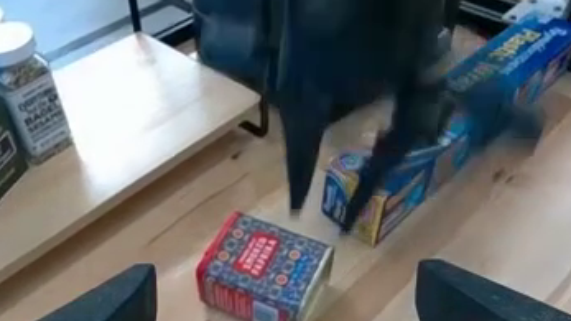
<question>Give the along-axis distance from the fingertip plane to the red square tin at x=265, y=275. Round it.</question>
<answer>22 cm.</answer>
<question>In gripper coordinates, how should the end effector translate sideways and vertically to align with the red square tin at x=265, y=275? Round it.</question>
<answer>1 cm right and 12 cm down.</answer>
